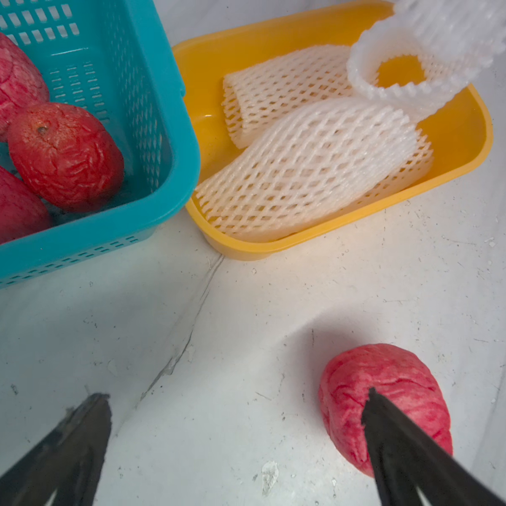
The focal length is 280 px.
Query: To move the red apple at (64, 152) toward the middle of the image, do I slide it left or right?
Result: Right.
Query: Which direction of camera yaw, right or left, would take the red apple farther from the middle of the image?
Result: Right.
